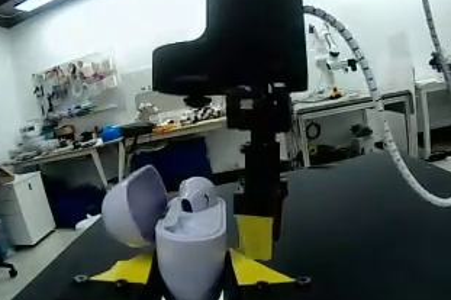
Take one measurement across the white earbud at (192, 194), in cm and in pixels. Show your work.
Real size ≈ 1.4 cm
Edge pixels: (178, 198), (214, 189)
Apparent size = √((214 - 178)² + (198 - 189)²) = 37 px
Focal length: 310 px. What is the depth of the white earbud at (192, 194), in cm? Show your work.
Depth = focal length · real size / apparent size = 310 · 1.4 / 37 = 11.7 cm
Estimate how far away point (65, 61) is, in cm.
328.6
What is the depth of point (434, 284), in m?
0.195
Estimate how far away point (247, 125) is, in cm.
18.8
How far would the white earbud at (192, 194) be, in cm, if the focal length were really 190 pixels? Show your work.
Depth = focal length · real size / apparent size = 190 · 1.4 / 37 = 7.2 cm
